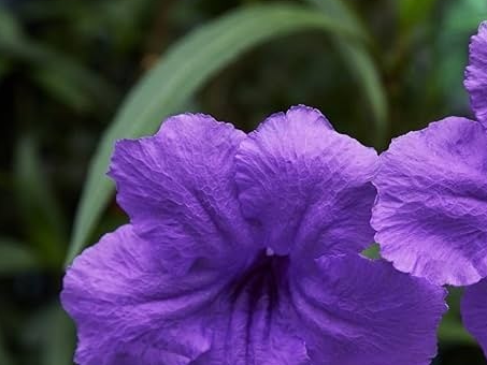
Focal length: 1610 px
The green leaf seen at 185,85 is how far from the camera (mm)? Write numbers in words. two hundred fifty-eight millimetres
